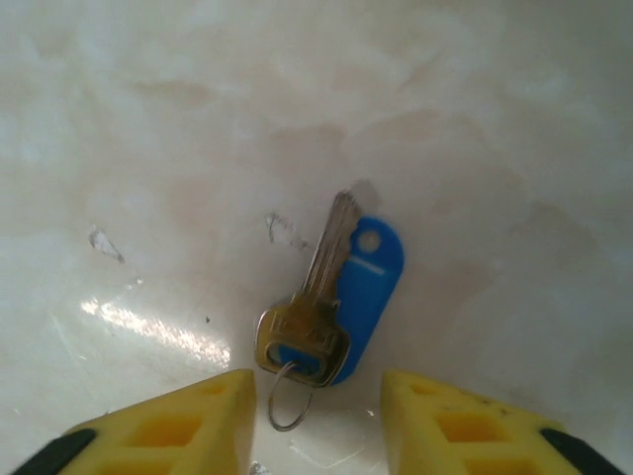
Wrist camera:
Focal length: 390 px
**Question:** Please indicate whether the robot's gripper is to the left or right of the blue plastic tag in the image.
**Answer:** left

**Question:** Retreating from the blue plastic tag: gripper down or up in the image?
**Answer:** down

**Question:** Gripper fingertips to the small key, straight line: at most 0.27 inches? Answer yes or no.
**Answer:** no

**Question:** Would the gripper fingertips undershoot the blue plastic tag given a forward move of 2 inches? Answer yes or no.
**Answer:** no

